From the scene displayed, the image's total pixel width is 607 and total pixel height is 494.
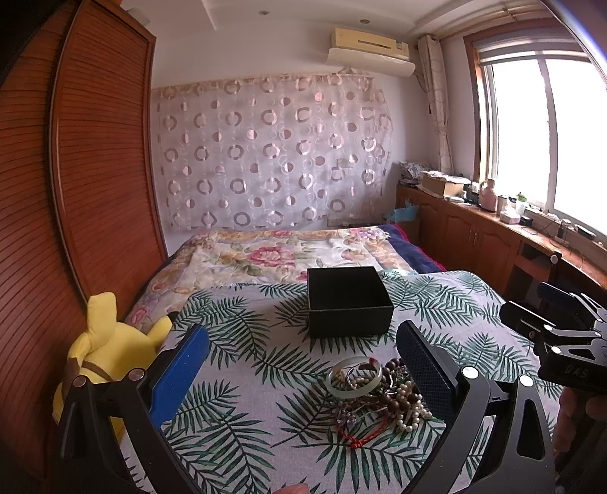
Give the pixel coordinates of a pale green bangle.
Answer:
(355, 376)

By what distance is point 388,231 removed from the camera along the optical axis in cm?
155.2

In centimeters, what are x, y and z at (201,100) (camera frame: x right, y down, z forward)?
(-93.7, -144.5, 163.1)

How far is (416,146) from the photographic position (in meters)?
2.08

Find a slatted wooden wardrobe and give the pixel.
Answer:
(76, 171)

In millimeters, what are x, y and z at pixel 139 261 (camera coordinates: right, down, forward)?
(-827, 16, 971)

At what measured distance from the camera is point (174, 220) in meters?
2.06

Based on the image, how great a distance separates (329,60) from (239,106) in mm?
944

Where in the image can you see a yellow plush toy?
(110,353)

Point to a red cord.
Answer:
[364, 431]

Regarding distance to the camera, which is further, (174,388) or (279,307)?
(279,307)

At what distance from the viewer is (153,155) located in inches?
68.87

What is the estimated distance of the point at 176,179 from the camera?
6.237ft

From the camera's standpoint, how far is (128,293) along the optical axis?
2.759 ft

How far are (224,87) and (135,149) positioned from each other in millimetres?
1261

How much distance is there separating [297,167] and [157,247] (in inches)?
55.72

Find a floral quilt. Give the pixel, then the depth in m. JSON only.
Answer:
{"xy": [273, 255], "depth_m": 1.289}

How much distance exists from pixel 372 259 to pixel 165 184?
1973mm

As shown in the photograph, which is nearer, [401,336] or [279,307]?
[401,336]

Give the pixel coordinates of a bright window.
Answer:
[546,129]

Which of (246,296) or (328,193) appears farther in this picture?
(328,193)

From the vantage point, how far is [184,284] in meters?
0.92

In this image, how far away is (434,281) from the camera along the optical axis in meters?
0.47
